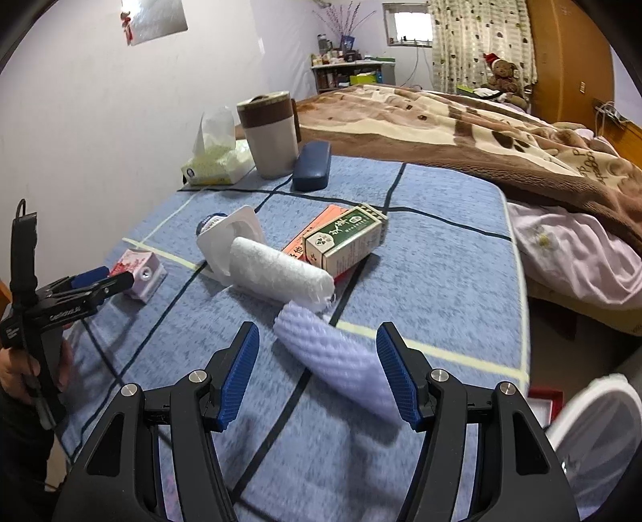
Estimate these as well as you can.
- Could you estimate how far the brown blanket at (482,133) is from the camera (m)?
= 0.562
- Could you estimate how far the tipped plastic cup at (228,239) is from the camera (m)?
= 0.210
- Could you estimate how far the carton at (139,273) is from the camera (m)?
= 0.220
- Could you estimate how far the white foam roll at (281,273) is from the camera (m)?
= 0.175
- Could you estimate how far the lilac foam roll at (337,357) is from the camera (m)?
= 0.138
